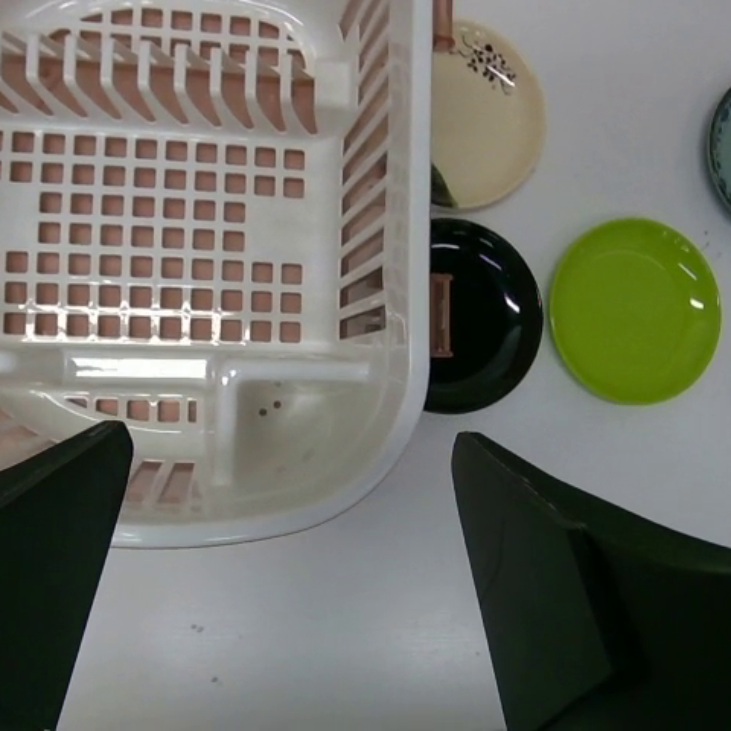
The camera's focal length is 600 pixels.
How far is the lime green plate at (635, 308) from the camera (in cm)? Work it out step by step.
Real size: about 14.9 cm
Edge pixels: (635, 220), (635, 402)
Size in pixels = 402 - 220 = 182 px
Depth = focal length * real size / size in pixels = 600 * 14.9 / 182 = 49.1 cm
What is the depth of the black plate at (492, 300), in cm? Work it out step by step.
Real size: about 13.7 cm
Edge pixels: (482, 407), (488, 230)
Size in pixels = sqrt((488 - 482)^2 + (407 - 230)^2) = 177 px
Depth = focal length * real size / size in pixels = 600 * 13.7 / 177 = 46.4 cm
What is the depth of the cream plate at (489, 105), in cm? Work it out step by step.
Real size: about 13.9 cm
Edge pixels: (489, 29), (489, 203)
Size in pixels = 203 - 29 = 174 px
Depth = focal length * real size / size in pixels = 600 * 13.9 / 174 = 47.9 cm
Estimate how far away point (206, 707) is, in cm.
44.1
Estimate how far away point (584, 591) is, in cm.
7.6
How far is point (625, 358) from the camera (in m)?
0.48
